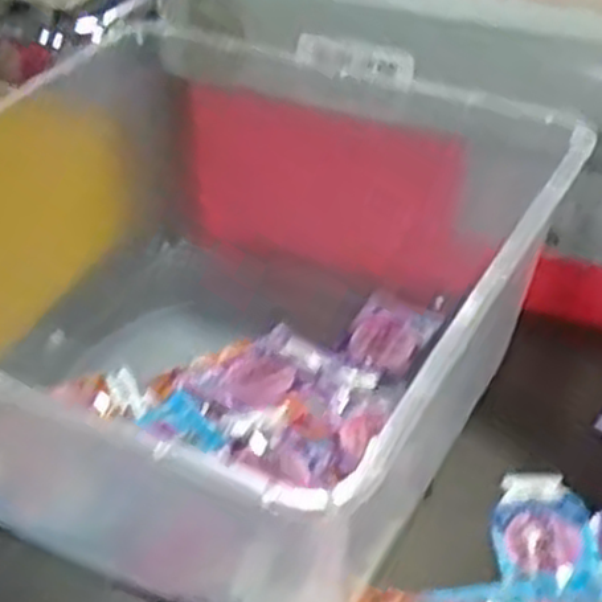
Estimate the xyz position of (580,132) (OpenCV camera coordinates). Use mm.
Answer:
(143, -86, 517)

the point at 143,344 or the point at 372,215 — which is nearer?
the point at 143,344

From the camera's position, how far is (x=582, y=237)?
605 millimetres

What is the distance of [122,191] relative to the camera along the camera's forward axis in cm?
70.2

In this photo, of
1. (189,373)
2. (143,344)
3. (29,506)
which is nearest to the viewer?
(29,506)

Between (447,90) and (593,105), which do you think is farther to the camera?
(593,105)

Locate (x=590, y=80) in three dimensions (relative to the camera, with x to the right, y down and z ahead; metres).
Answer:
(0.179, -0.137, 0.627)

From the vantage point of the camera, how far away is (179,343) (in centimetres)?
64.1

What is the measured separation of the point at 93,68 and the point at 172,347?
0.581 feet

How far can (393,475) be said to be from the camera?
44.3 cm

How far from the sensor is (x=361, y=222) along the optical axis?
76.6 centimetres

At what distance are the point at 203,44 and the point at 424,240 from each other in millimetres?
232

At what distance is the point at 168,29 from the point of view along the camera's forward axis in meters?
0.639

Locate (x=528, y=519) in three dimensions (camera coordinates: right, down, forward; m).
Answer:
(0.113, 0.109, 0.495)

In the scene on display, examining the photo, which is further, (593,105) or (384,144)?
(384,144)

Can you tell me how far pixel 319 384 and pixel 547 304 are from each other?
155mm

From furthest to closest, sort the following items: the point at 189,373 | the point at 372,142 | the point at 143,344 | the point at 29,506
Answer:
1. the point at 372,142
2. the point at 143,344
3. the point at 189,373
4. the point at 29,506

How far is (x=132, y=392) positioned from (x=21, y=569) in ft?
0.365

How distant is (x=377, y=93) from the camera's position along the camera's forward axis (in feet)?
1.907

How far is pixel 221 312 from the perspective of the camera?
663 millimetres

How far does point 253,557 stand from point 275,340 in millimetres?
182

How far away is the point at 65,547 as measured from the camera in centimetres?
51.3

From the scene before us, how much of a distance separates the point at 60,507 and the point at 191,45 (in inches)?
11.80
